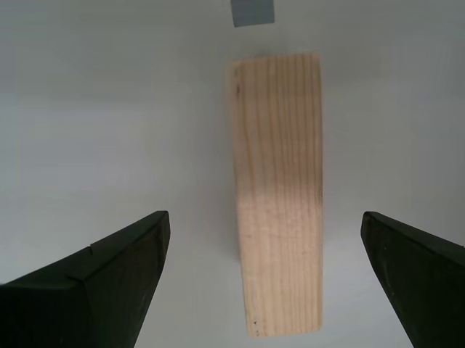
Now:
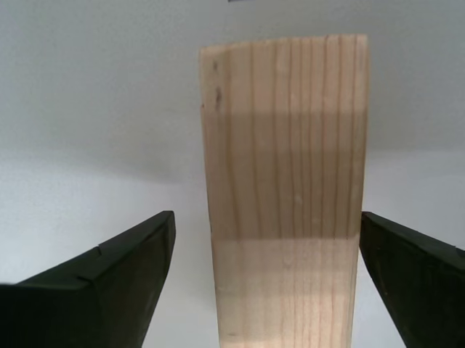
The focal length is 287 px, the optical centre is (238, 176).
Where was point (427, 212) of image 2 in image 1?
[384, 174]
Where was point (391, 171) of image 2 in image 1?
[356, 144]
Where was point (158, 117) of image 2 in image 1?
[184, 110]
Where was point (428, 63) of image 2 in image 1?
[375, 66]
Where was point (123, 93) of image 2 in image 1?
[159, 94]
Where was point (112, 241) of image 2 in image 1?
on the gripper
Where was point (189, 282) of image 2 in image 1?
[209, 236]
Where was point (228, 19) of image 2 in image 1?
[234, 39]
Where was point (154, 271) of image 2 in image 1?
on the gripper
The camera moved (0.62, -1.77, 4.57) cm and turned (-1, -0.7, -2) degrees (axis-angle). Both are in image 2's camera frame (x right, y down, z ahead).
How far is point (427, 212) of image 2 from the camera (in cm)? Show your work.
Same point in image 1: (384, 174)
Lens distortion: small
Without the rotation = (384, 174) rotated by (1, 0.7, 2) degrees = (389, 174)
Parallax in x = 389 - 427 = -38 px
Pixels from centre = 389 - 238 = 151 px
Depth = (focal length * move right - pixels from centre * move ahead) / parallax = (287 * 0.62 - 151 * 4.57) / (-38) = (177.94 - 690.07) / (-38) = -512.13 / (-38) = 13.5 cm
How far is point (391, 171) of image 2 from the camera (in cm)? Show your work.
Same point in image 1: (356, 144)
Lens distortion: small
Without the rotation = (356, 144) rotated by (1, 0.7, 2) degrees = (362, 143)
Parallax in x = 362 - 391 = -29 px
Pixels from centre = 362 - 238 = 124 px
Depth = (focal length * move right - pixels from centre * move ahead) / parallax = (287 * 0.62 - 124 * 4.57) / (-29) = (177.94 - 566.68) / (-29) = -388.74 / (-29) = 13.4 cm
